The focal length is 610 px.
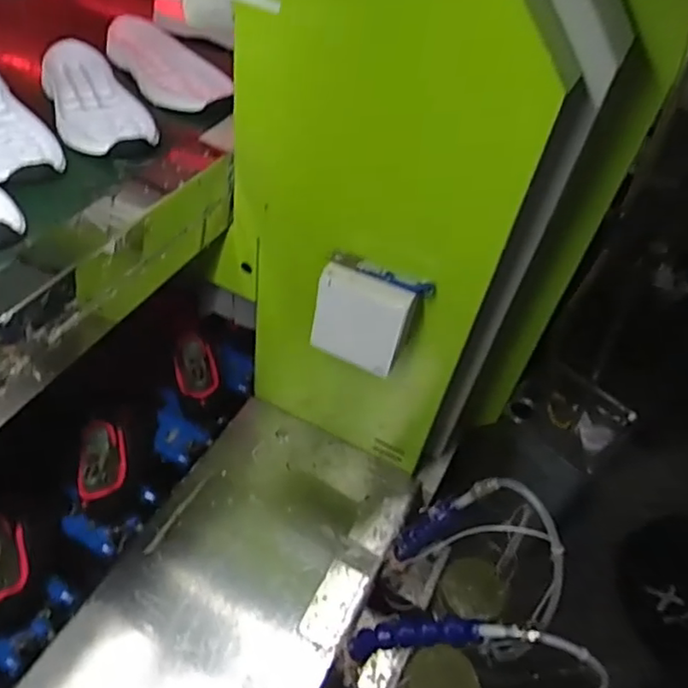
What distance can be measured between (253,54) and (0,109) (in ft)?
0.836

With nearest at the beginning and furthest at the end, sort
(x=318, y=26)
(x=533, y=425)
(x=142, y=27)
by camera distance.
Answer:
(x=318, y=26), (x=142, y=27), (x=533, y=425)

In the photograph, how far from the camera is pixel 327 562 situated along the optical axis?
2.127ft

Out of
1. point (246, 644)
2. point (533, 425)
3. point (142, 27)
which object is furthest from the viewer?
point (533, 425)

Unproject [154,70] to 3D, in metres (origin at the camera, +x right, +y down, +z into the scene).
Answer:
(-0.205, -0.292, 0.654)

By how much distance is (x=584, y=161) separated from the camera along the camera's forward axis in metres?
0.594

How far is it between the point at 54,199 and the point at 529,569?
0.662 m

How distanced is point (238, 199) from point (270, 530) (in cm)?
35.5

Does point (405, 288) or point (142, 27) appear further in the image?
point (142, 27)

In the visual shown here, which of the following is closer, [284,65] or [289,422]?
[284,65]

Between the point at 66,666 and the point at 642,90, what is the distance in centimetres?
71.3

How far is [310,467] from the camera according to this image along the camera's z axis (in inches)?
28.38

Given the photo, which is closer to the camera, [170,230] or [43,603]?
[170,230]

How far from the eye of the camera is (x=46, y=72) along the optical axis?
623 mm

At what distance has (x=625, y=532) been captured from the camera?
1.389m

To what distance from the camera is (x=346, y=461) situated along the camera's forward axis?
0.763 meters

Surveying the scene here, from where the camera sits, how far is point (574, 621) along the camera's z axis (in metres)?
1.308

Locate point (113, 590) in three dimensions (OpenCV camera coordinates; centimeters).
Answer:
(-23.6, 25.2, 60.0)

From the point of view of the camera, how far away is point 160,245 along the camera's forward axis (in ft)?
1.721

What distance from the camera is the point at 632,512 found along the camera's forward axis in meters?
1.384

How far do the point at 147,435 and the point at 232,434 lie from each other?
10.9 centimetres

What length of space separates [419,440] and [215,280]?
298 millimetres

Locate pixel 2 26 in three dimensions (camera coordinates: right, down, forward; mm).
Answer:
(-492, -454, 861)
